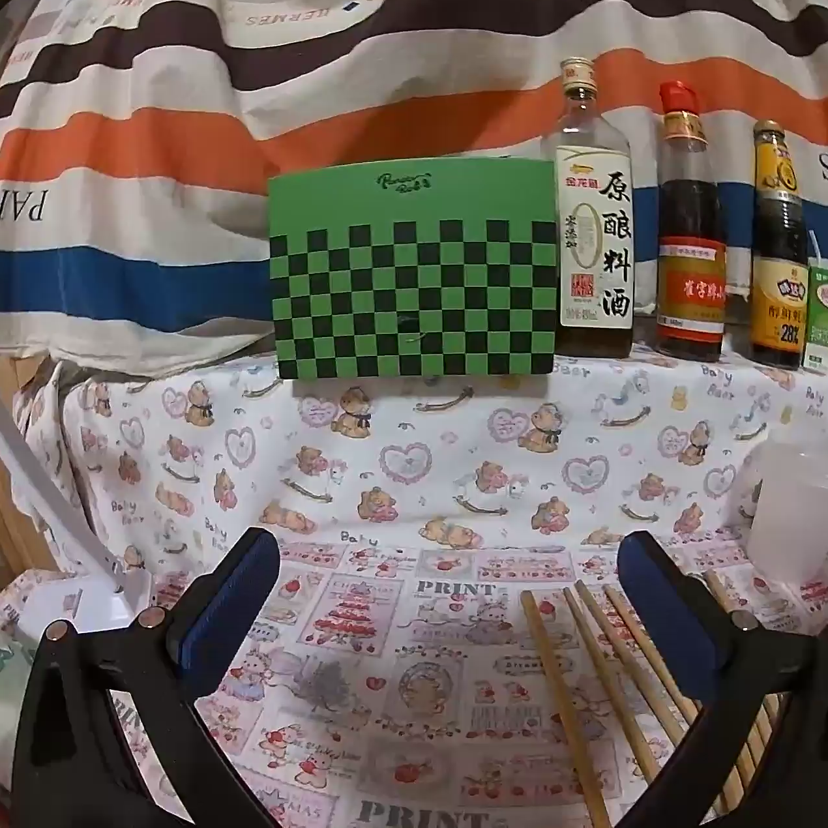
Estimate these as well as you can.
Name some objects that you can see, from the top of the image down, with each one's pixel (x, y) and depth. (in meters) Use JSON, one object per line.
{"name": "clear glass bottle", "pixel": [591, 156], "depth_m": 0.236}
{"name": "red-capped sauce bottle", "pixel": [692, 263], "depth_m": 0.261}
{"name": "green checkered box", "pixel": [427, 266], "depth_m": 0.219}
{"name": "wooden chopstick", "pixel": [654, 699], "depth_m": 0.150}
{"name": "wooden chopstick", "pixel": [687, 708], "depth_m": 0.137}

